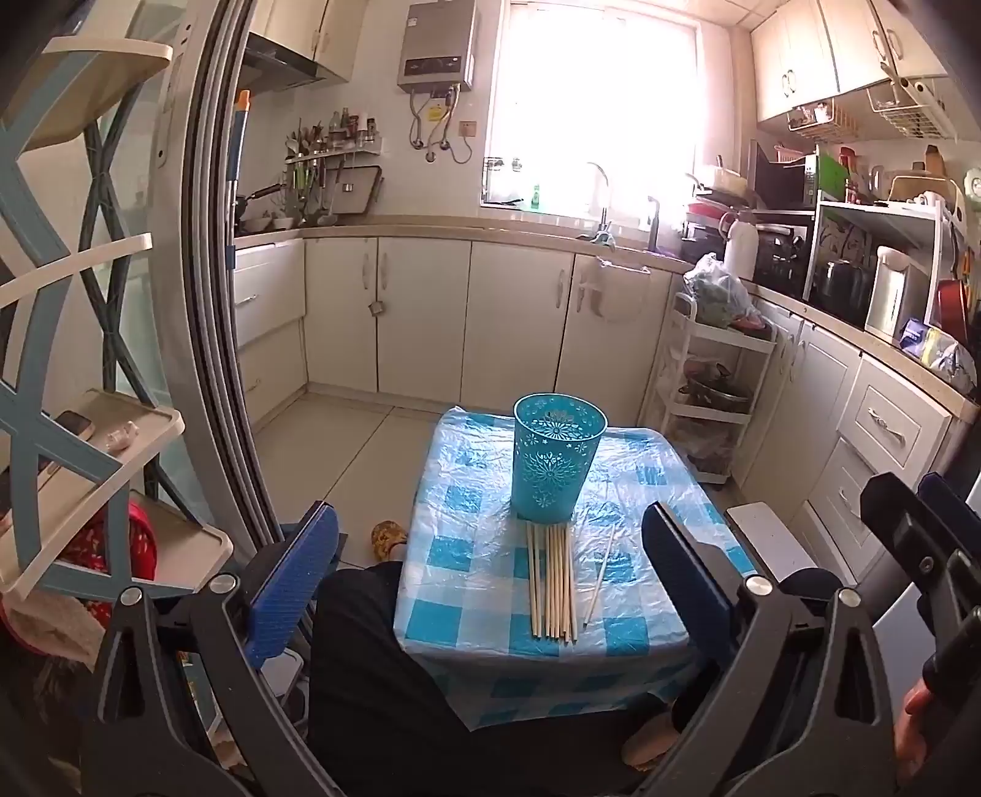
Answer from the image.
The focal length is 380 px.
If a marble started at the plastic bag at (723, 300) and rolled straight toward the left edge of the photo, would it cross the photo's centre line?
yes
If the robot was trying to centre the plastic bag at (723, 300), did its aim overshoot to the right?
no
